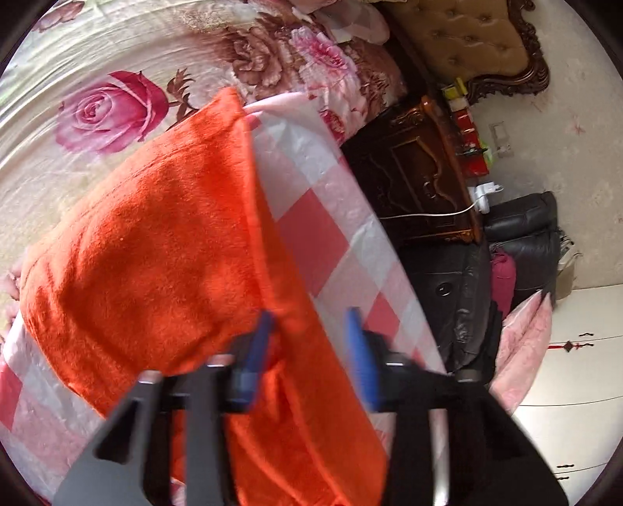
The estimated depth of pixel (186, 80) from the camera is 8.7 inches.
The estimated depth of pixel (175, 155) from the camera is 4.4 inches.
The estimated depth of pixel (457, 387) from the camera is 2.4 inches.
